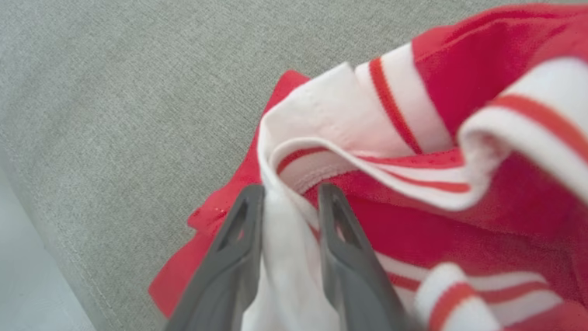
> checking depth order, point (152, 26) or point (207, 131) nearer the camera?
point (207, 131)
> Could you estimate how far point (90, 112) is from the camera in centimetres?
24.4 cm
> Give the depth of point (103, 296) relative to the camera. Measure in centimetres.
18.5 cm
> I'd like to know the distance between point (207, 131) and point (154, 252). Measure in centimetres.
6.7 cm
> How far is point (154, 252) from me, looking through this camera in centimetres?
18.5 cm
